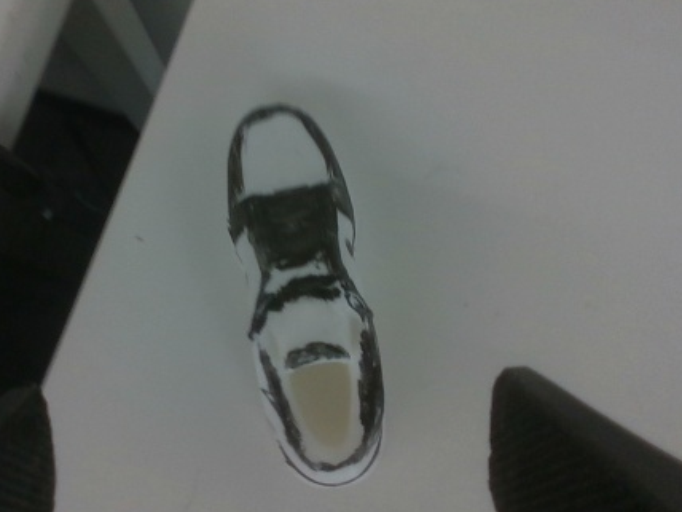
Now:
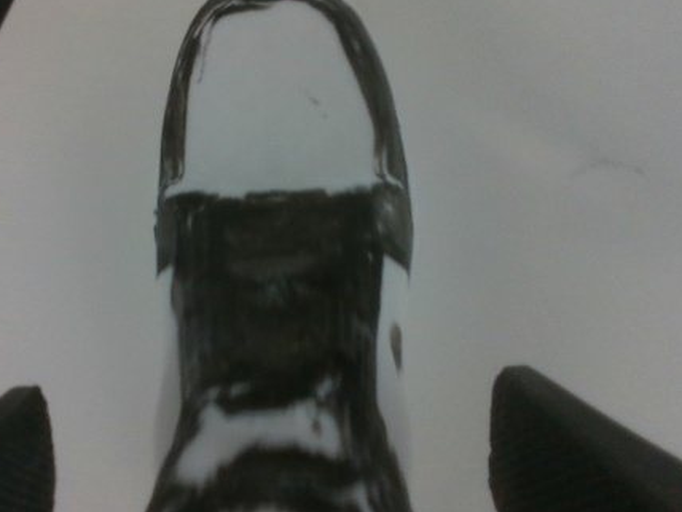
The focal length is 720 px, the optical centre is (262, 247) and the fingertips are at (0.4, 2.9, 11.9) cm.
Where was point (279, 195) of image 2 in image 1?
[288, 190]
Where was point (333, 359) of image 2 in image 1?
[320, 245]
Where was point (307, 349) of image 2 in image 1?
[309, 243]
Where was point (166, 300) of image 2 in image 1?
[246, 242]
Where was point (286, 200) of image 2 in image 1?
[291, 191]
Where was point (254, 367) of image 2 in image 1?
[288, 253]
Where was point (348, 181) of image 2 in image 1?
[316, 180]
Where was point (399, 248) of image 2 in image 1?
[344, 208]
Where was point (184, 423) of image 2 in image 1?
[263, 278]
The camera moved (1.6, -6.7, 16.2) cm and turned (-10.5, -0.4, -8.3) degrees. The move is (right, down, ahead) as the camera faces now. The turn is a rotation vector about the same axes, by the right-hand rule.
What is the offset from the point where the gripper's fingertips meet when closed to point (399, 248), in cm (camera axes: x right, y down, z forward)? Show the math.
In image 1: (344, 208)
Lens distortion: small
With the camera's turn undone = (344, 208) rotated by (10.5, 0.4, 8.3) degrees = (366, 86)
Parallax in y = 86 - 248 = -162 px
Pixels from centre = 86 - 247 = -161 px
Depth = (focal length * move down - pixels from centre * move ahead) / parallax = (720 * (-6.7) - (-161) * 16.2) / (-162) = (-4824 - (-2608.2)) / (-162) = -2215.8 / (-162) = 13.7 cm
Right of the camera = (x - centre x) * depth / focal length = (399 - 262) * 13.7 / 720 = 2.6 cm
Down from the camera = (y - centre y) * depth / focal length = (248 - 247) * 13.7 / 720 = 0.0 cm
Offset = (right, down, depth) - fingertips = (2.6, 0.0, 13.7) - (0.4, 2.9, 11.9) = (2.2, -2.9, 1.8) cm
Is that point where the fingertips would close? no
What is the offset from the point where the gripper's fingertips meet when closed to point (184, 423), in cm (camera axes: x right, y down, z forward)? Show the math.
In image 1: (263, 278)
Lens distortion: small
With the camera's turn undone = (263, 278) rotated by (10.5, 0.4, 8.3) degrees = (273, 146)
Parallax in y = 146 - 423 = -277 px
Pixels from centre = 146 - 247 = -101 px
Depth = (focal length * move down - pixels from centre * move ahead) / parallax = (720 * (-6.7) - (-101) * 16.2) / (-277) = (-4824 - (-1636.2)) / (-277) = -3187.8 / (-277) = 11.5 cm
Right of the camera = (x - centre x) * depth / focal length = (184 - 262) * 11.5 / 720 = -1.2 cm
Down from the camera = (y - centre y) * depth / focal length = (423 - 247) * 11.5 / 720 = 2.8 cm
Offset = (right, down, depth) - fingertips = (-1.2, 2.8, 11.5) - (0.4, 2.9, 11.9) = (-1.6, -0.1, -0.4) cm
Is that point where the fingertips would close? yes
